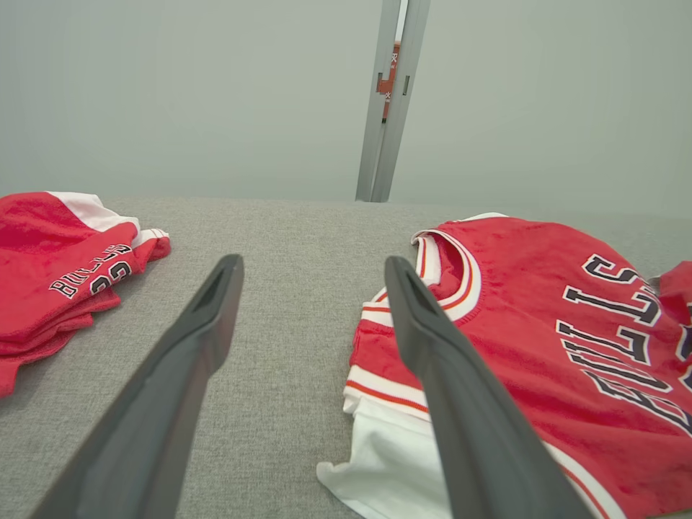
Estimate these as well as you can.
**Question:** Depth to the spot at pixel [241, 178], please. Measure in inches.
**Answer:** approx. 28.3 inches

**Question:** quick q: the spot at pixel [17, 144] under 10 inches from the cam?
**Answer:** no

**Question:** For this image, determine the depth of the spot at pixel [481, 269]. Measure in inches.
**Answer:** approx. 12.9 inches

